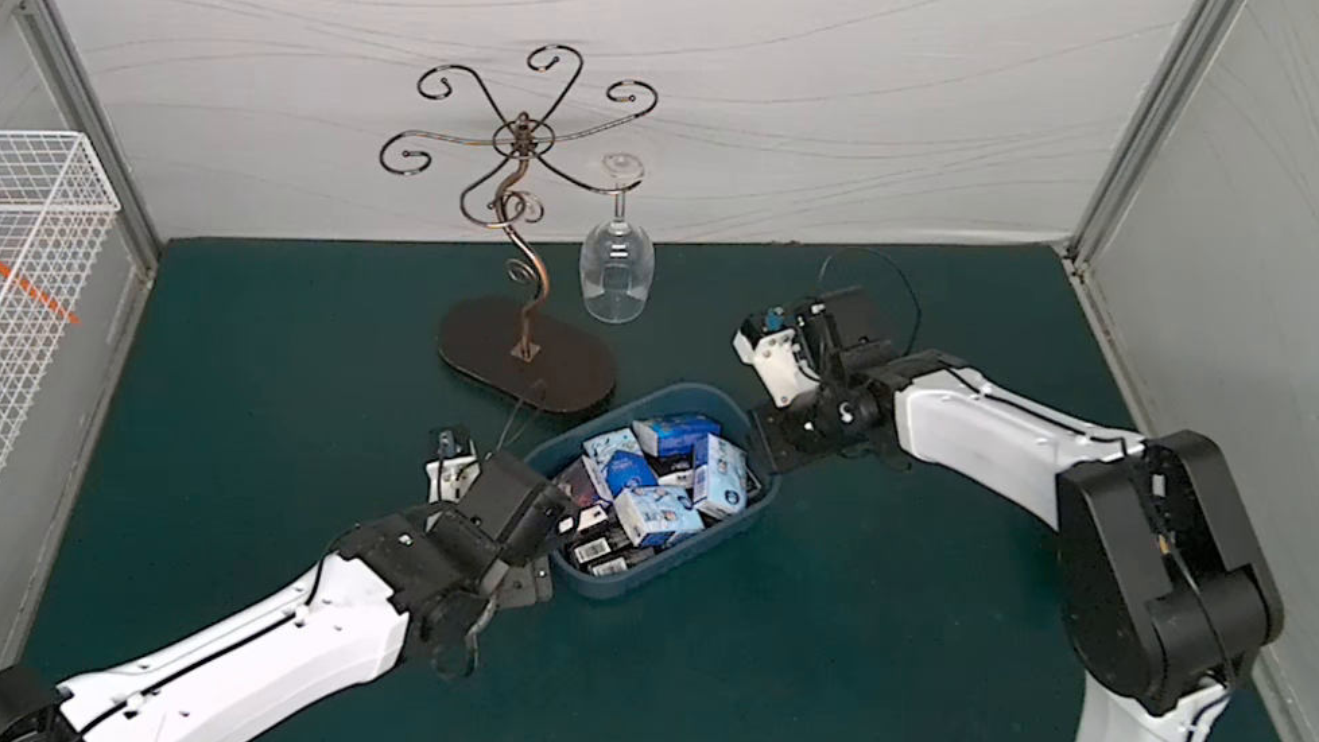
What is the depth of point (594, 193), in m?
0.824
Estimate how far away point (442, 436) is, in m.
0.755
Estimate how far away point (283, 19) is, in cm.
101.6
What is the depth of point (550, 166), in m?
0.864
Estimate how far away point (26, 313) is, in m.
0.691
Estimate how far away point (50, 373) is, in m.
0.721
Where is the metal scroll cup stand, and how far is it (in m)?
(530, 349), 1.111 m
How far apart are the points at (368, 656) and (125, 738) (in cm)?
14.4
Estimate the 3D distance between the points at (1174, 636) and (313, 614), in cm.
45.8
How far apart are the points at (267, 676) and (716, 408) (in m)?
0.605
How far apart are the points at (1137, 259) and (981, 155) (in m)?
0.237
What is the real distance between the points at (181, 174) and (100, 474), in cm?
36.7
